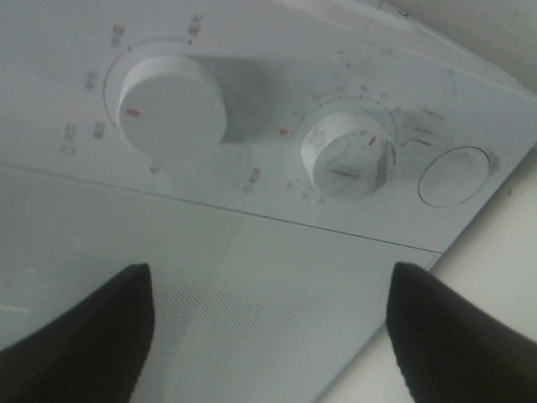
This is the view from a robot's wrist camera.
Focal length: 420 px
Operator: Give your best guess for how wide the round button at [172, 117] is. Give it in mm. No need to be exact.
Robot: ~36 mm
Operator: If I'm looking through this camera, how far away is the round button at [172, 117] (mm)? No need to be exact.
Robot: ~144 mm
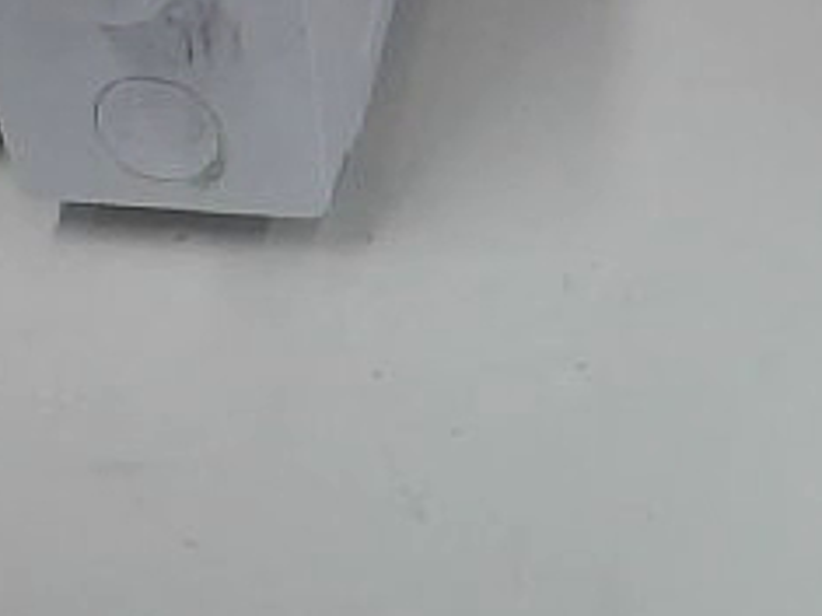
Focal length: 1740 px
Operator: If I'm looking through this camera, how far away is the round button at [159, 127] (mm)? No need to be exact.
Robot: ~497 mm
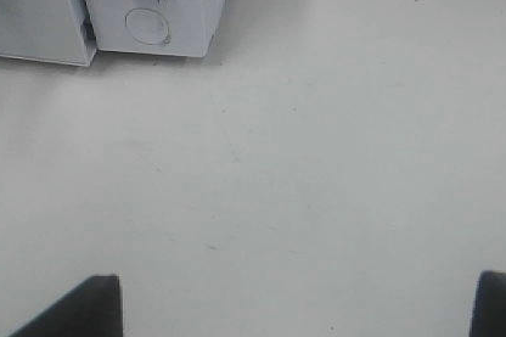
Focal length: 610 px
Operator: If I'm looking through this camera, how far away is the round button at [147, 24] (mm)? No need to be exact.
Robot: ~497 mm
